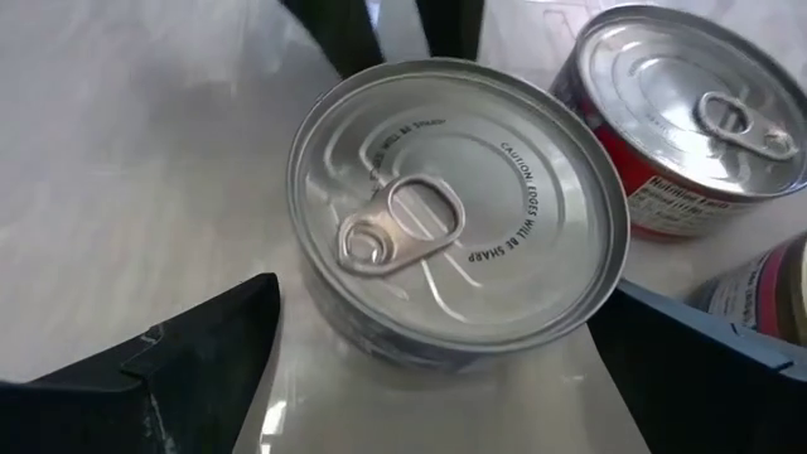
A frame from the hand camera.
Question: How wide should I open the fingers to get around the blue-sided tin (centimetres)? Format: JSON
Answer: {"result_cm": 7.6}

